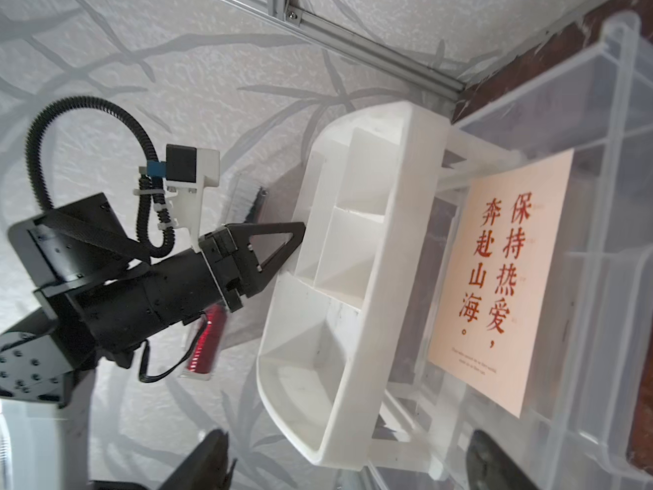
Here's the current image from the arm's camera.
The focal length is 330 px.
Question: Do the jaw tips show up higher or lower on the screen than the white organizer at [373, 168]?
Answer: Lower

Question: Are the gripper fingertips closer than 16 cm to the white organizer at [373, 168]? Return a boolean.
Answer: False

